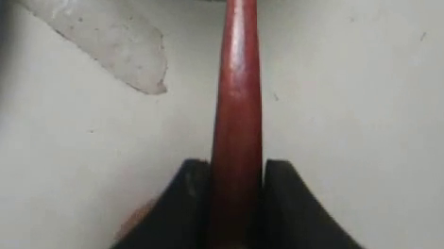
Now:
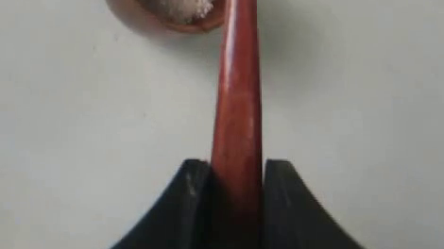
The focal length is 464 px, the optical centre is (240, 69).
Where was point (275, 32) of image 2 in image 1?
out of view
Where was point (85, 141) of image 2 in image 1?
out of view
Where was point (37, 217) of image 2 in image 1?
out of view
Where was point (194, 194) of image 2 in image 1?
on the gripper
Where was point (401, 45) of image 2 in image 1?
out of view
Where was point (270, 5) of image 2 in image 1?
hidden
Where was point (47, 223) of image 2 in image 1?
out of view
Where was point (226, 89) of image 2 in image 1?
moved
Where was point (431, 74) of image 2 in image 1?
out of view
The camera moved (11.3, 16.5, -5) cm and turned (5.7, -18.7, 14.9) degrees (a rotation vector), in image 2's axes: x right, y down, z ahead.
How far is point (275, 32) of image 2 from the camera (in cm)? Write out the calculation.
Same point in image 1: out of view, so can't triangulate
Depth ~ 31.2 cm
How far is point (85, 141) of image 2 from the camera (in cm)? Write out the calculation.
Same point in image 1: out of view, so can't triangulate
Depth ~ 27.3 cm
